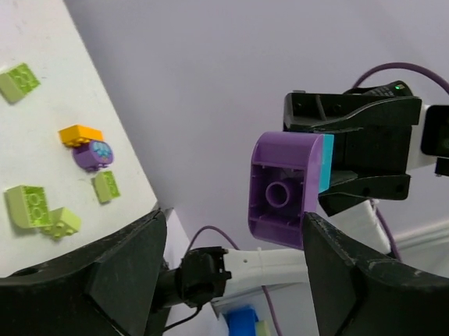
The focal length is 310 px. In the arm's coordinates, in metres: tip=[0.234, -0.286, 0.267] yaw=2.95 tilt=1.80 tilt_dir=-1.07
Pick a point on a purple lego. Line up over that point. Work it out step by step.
Purple lego: at (285, 174)
Going straight down, the gripper lands at: (233, 217)
Offset right in the picture: about -0.008 m (measured parallel to the ground, though from here the point appears right of the landing spot)
Offset up in the picture: about 0.016 m
Picture right, in the arm's axes = (cos(yaw), sin(yaw)) = (cos(2.95), sin(2.95)) = (-0.982, 0.190)
Picture up, in the arm's axes = (-sin(yaw), cos(yaw)) = (-0.190, -0.982)
Move = offset right * picture right + offset up * picture up = -0.008 * (-0.982, 0.190) + 0.016 * (-0.190, -0.982) = (0.005, -0.017) m
Target = tip + move = (0.234, -0.286) + (0.005, -0.017) = (0.239, -0.303) m
Distance to move = sqrt(0.005^2 + (-0.017)^2) = 0.018 m
Already lined up (within 0.02 m)? 0.018 < 0.02, so yes
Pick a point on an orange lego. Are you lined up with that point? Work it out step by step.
Orange lego: at (76, 135)
Going straight down, the gripper lands at: (233, 217)
Offset right in the picture: about -0.119 m
Offset up in the picture: about 0.308 m
Picture right, in the arm's axes = (cos(yaw), sin(yaw)) = (cos(2.95), sin(2.95)) = (-0.982, 0.190)
Picture up, in the arm's axes = (-sin(yaw), cos(yaw)) = (-0.190, -0.982)
Move = offset right * picture right + offset up * picture up = -0.119 * (-0.982, 0.190) + 0.308 * (-0.190, -0.982) = (0.058, -0.325) m
Target = tip + move = (0.234, -0.286) + (0.058, -0.325) = (0.292, -0.611) m
Distance to move = sqrt(0.058^2 + (-0.325)^2) = 0.330 m
Lined up (within 0.02 m)? 0.330 >= 0.02, so no
